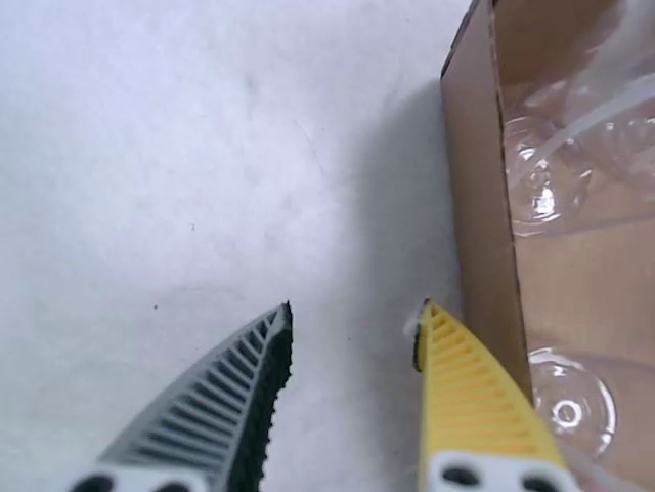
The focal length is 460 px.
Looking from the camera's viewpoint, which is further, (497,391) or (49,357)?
(49,357)

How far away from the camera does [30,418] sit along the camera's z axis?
0.156 metres

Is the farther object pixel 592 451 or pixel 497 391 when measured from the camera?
pixel 592 451

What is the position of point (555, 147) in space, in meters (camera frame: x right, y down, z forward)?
(0.079, -0.031, 0.156)

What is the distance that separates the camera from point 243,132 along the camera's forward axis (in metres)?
0.160

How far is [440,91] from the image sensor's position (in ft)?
0.529

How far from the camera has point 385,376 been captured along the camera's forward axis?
0.157 m

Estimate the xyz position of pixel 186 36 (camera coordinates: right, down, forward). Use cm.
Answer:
(-4.5, -7.0, 16.1)

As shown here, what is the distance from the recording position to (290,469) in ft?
0.511

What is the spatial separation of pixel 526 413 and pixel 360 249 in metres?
0.082

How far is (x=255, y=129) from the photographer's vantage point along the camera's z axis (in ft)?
0.525

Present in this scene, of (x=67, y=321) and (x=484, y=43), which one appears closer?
(x=484, y=43)

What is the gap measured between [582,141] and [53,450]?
0.204 meters

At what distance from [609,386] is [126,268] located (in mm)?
163

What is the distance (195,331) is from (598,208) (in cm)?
14.0

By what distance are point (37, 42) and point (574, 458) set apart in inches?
8.88

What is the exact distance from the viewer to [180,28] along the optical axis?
16.1 cm

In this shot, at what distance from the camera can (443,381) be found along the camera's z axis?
9.7 cm

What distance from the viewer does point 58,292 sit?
6.19 inches

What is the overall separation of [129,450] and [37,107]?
130 millimetres

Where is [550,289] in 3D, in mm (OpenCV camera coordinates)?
(76, 16, 153)
